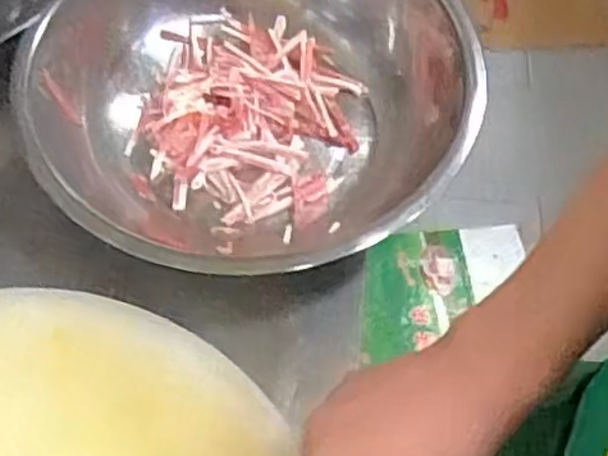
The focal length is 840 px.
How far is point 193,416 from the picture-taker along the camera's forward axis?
0.568m

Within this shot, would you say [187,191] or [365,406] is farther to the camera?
[187,191]

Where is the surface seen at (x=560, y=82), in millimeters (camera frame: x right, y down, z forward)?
(648, -368, 2110)

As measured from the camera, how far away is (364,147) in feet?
2.532

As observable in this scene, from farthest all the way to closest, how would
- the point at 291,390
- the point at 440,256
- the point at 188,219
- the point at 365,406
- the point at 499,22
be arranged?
the point at 499,22
the point at 440,256
the point at 188,219
the point at 291,390
the point at 365,406

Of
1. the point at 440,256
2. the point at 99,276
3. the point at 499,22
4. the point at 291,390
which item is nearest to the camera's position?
the point at 291,390

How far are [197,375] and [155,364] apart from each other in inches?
1.20

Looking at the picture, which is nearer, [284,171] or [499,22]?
[284,171]

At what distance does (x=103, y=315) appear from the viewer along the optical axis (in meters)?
0.601

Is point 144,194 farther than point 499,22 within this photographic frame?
No

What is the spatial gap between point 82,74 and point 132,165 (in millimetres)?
94

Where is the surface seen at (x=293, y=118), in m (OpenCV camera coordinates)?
(-0.009, -0.101, 0.765)

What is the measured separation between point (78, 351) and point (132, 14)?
1.121 feet

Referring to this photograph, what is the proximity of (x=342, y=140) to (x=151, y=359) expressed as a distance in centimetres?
29.1

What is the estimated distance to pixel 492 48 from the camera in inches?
81.28

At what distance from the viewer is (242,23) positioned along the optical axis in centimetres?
82.1

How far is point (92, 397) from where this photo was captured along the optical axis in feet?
1.869

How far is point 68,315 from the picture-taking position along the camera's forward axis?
0.598 m

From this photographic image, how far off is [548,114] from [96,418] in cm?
181.3

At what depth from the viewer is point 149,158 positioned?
0.754m

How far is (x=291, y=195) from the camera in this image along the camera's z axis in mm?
729

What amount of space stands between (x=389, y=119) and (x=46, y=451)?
16.54 inches

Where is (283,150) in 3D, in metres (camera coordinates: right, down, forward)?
(-0.018, -0.069, 0.740)
